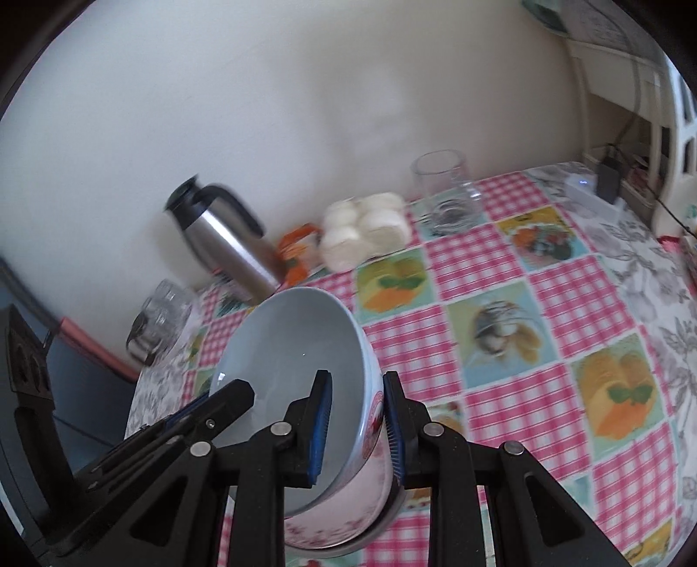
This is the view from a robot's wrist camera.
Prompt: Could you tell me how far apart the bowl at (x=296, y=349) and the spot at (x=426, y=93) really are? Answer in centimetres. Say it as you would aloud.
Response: forty-eight centimetres

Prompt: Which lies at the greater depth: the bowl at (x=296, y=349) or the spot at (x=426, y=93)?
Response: the spot at (x=426, y=93)

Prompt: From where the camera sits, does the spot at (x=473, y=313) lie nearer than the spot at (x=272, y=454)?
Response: no

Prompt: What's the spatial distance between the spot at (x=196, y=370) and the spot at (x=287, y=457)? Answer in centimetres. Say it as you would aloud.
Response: fifty-four centimetres

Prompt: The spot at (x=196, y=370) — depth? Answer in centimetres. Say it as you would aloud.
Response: fifty centimetres

